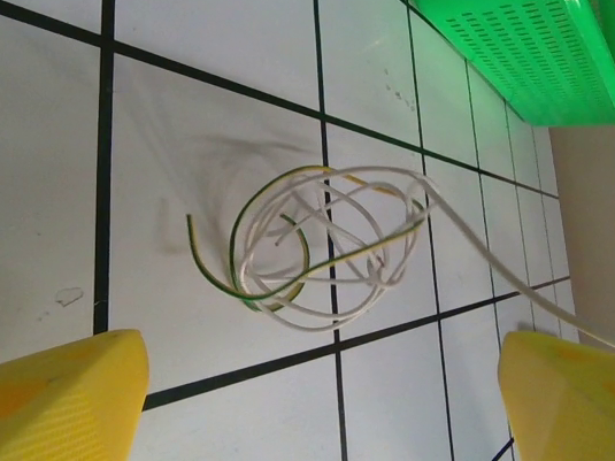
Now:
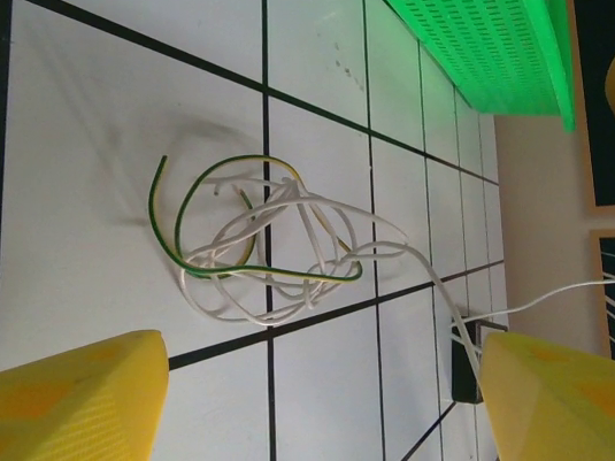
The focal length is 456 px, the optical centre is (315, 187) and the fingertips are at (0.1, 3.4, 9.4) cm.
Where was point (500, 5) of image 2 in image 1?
[547, 19]
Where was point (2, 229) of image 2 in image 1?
[110, 249]
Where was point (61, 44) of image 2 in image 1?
[151, 90]
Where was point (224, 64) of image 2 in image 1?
[285, 96]
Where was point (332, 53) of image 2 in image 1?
[382, 78]
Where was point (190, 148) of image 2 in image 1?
[258, 175]
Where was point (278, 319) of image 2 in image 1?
[344, 320]
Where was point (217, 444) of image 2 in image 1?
[292, 453]
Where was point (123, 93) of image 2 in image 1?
[201, 129]
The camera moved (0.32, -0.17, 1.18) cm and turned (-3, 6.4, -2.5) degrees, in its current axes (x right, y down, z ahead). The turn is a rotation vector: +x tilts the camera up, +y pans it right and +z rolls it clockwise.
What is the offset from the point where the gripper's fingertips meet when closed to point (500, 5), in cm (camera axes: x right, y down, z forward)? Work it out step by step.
Match in image 1: (547, 19)
Lens distortion: small
With the camera's turn undone = (547, 19) rotated by (3, -6.4, 2.5) degrees = (497, 9)
Disparity in y = 9 - 5 = 4 px, too small to triangulate
Estimated depth: about 27.7 cm
Right of the camera: about 11.4 cm
Down from the camera: about -11.2 cm
Offset = (right, down, depth) - fingertips = (11.4, -11.2, 27.7) - (0.1, 3.4, 9.4) = (11.3, -14.6, 18.3) cm
Between the fingers? no
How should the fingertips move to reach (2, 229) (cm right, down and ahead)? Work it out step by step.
Match in image 1: (110, 249)
Lens distortion: small
With the camera's turn undone = (110, 249) rotated by (3, -6.4, 2.5) degrees = (44, 217)
Disparity in x = 44 - 2 = 42 px
Pixels from centre = 44 - 315 = -271 px
Depth = (focal length * move right - pixels from centre * move ahead) / disparity = (456 * 0.32 - (-271) * 1.18) / 42 = (145.92 - (-319.78)) / 42 = 465.7 / 42 = 11.1 cm
Right of the camera = (x - centre x) * depth / focal length = (2 - 315) * 11.1 / 456 = -7.6 cm
Down from the camera = (y - centre y) * depth / focal length = (229 - 187) * 11.1 / 456 = 1.0 cm
Offset = (right, down, depth) - fingertips = (-7.6, 1.0, 11.1) - (0.1, 3.4, 9.4) = (-7.7, -2.4, 1.7) cm
Between the fingers? no
